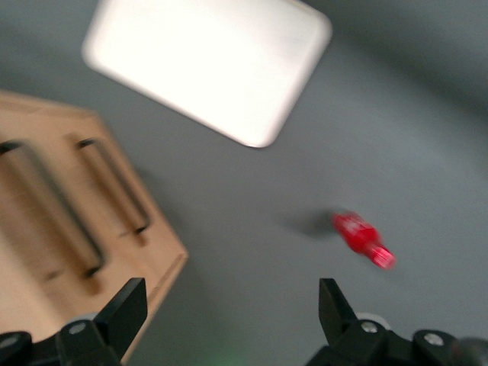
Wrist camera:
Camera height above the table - 57.4 cm.
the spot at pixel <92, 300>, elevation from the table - 28.4 cm.
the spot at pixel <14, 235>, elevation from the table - 31.2 cm.
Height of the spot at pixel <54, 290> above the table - 31.4 cm.
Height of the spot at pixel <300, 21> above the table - 0.0 cm.
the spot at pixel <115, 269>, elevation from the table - 22.5 cm.
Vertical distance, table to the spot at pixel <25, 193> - 27.4 cm.
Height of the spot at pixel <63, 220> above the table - 25.7 cm.
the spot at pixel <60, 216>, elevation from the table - 25.9 cm.
